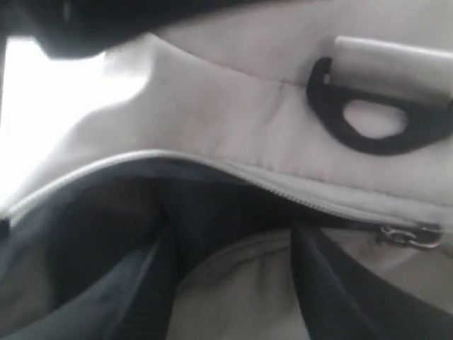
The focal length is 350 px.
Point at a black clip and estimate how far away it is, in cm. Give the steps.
Pixel: (429, 124)
Edge pixels: (307, 90), (438, 140)
Size in the image = sqrt((438 - 307)**2 + (140 - 90)**2) = 140 px
Real size ~ 4.0 cm
Distance = focal length * real size / size in the image = 350 * 4.0 / 140 = 10.0 cm
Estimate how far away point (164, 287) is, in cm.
10.2
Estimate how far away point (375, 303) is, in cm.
6.9
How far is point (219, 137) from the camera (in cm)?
10.9
